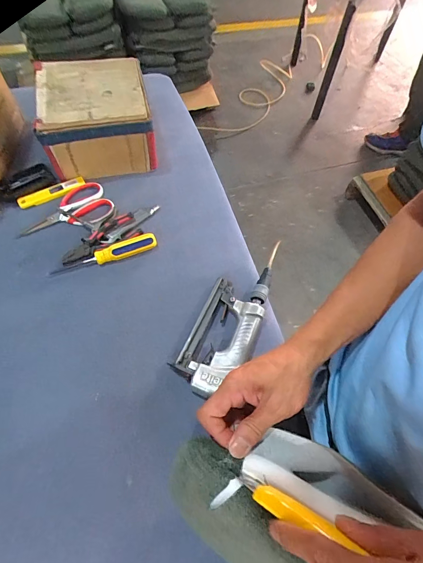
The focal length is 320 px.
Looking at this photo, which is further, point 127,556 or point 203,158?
point 203,158

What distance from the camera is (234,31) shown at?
2.338m

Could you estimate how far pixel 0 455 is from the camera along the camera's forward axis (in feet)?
1.514

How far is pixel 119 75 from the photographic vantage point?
2.189 ft

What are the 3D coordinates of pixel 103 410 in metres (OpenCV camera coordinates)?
(-0.162, 0.193, 0.481)

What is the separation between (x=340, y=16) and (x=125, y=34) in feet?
3.678

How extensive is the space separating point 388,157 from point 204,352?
1.742 meters

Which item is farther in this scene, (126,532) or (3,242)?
(3,242)

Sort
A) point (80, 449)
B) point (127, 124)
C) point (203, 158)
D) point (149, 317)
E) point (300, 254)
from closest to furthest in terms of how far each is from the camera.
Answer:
1. point (80, 449)
2. point (149, 317)
3. point (127, 124)
4. point (203, 158)
5. point (300, 254)

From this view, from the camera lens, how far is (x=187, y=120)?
2.763 feet

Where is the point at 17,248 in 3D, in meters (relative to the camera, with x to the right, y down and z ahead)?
(-0.372, -0.064, 0.615)

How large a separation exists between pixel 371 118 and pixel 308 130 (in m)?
0.522

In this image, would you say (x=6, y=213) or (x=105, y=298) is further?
(x=6, y=213)

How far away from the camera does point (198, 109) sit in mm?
1970

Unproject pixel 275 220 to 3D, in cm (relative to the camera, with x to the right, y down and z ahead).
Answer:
(32.9, -31.3, 163.5)

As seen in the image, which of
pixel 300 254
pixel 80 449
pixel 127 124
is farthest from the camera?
pixel 300 254

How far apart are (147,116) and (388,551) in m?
0.695

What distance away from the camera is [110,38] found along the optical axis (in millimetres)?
1545

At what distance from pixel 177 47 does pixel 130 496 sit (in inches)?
78.47

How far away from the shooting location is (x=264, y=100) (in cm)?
232.4

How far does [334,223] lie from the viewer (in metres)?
1.650

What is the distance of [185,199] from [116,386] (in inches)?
15.92

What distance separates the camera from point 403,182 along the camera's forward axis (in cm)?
141.2
